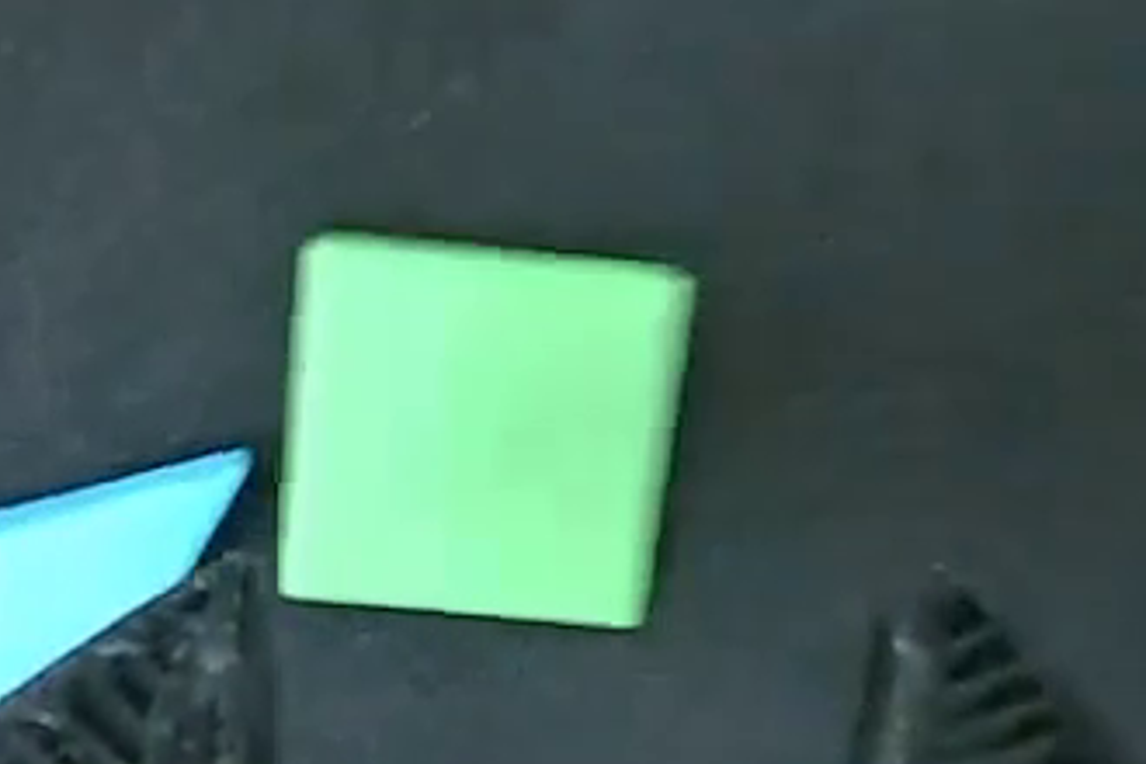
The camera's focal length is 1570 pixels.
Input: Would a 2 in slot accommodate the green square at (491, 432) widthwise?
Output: yes
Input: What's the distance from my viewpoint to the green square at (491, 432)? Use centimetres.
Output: 14.8 cm
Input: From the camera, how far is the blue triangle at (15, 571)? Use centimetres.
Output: 15.4 cm
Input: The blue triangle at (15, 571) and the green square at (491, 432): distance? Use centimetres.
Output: 4.9 cm
